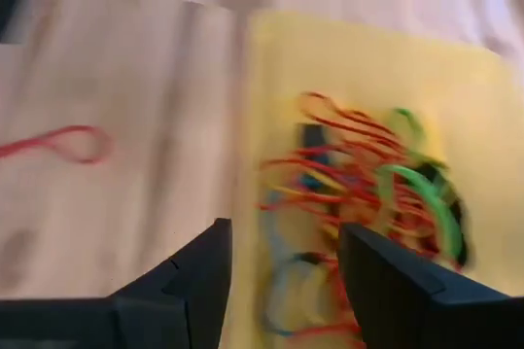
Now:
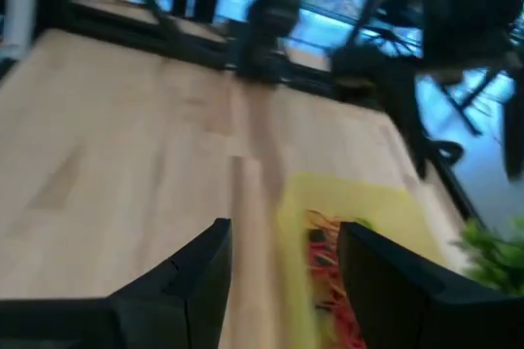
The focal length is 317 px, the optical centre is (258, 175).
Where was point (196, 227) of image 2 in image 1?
[96, 119]
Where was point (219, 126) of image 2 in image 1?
out of view
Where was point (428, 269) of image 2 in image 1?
on the gripper
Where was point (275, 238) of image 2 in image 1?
[239, 139]
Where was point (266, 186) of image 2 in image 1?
[238, 52]
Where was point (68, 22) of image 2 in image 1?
out of view
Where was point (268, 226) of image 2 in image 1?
[230, 120]
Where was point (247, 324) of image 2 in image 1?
hidden
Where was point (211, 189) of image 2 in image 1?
[136, 55]
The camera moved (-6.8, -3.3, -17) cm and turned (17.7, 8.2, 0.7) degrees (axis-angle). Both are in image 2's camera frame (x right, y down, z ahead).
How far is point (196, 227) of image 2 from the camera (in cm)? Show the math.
Match in image 1: (96, 119)
Lens distortion: small
Without the rotation = (96, 119) rotated by (-17.7, -8.2, -0.7) degrees = (35, 220)
Shift in x = 35 - 196 = -161 px
Pixels from centre = 35 - 258 = -223 px
Depth = (focal length * move right - pixels from centre * move ahead) / shift = (317 * (-6.8) - (-223) * (-17)) / (-161) = (-2155.6 - 3791) / (-161) = -5946.6 / (-161) = 36.9 cm
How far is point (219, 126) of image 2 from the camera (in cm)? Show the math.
Match in image 1: out of view, so can't triangulate
Depth: about 49.5 cm
